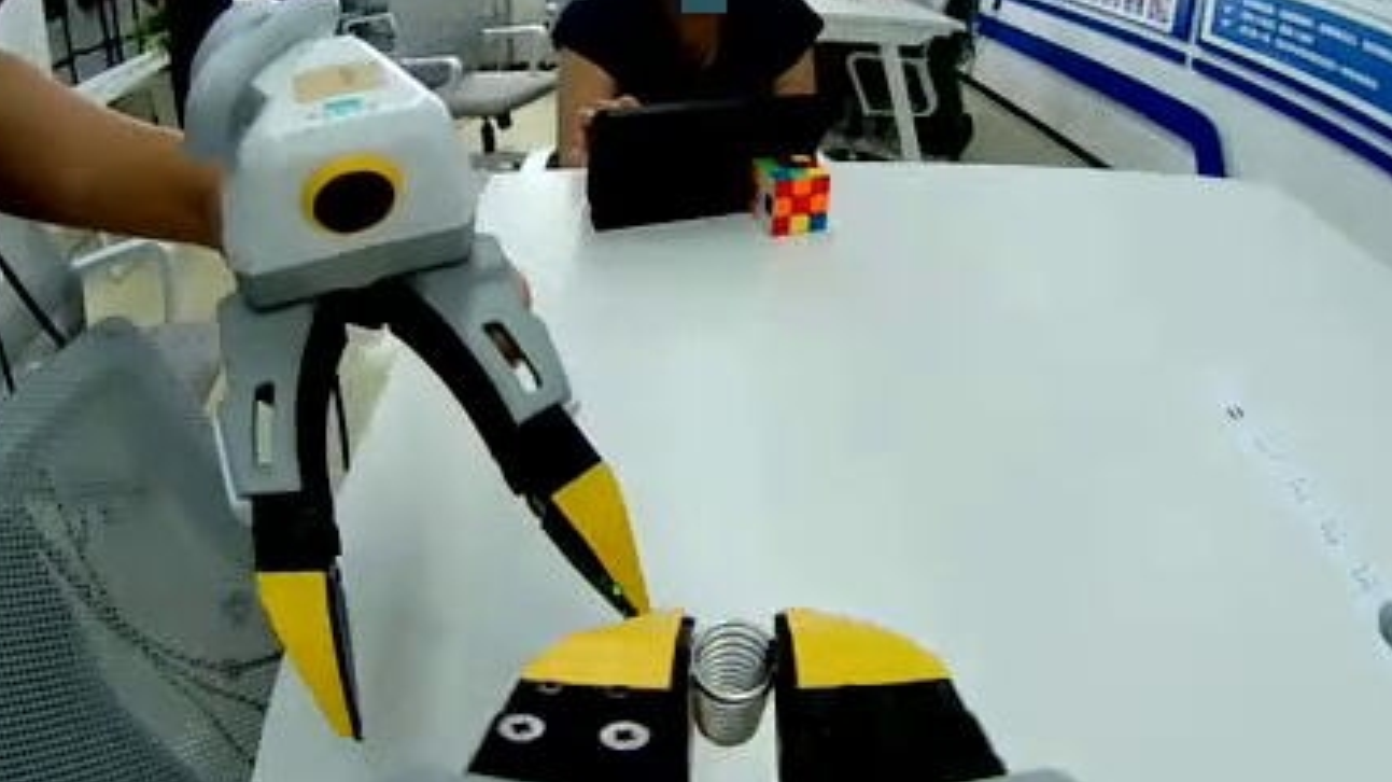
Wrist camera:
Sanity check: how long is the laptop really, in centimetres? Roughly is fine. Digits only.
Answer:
22
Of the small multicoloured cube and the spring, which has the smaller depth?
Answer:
spring
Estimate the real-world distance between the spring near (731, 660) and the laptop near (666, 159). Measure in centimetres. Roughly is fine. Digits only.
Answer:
52
